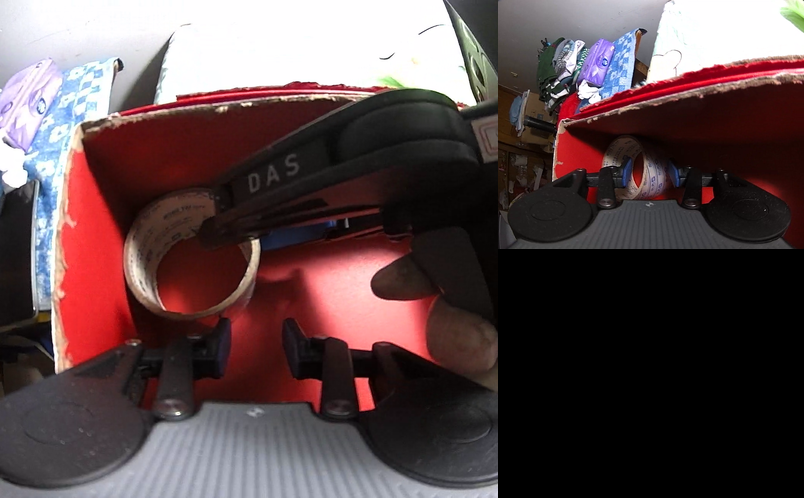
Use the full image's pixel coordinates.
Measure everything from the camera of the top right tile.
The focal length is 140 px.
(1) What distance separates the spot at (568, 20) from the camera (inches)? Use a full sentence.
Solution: In this image, the depth of the spot at (568, 20) is roughly 16.6 in.
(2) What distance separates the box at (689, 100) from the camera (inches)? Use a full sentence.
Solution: In this image, the depth of the box at (689, 100) is roughly 2.3 in.
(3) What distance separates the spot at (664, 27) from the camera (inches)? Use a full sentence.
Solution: In this image, the depth of the spot at (664, 27) is roughly 11.5 in.
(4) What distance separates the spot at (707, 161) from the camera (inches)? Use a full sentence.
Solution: In this image, the depth of the spot at (707, 161) is roughly 6.3 in.
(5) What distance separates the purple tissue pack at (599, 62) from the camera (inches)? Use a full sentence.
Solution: In this image, the depth of the purple tissue pack at (599, 62) is roughly 15.7 in.
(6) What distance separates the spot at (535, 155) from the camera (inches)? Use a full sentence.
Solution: In this image, the depth of the spot at (535, 155) is roughly 70.2 in.
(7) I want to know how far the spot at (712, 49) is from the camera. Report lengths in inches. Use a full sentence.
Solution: The distance from the camera to the spot at (712, 49) is 7.8 in.
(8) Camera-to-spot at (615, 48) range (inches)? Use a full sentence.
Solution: The estimated depth of the spot at (615, 48) from the camera is 17.3 in.
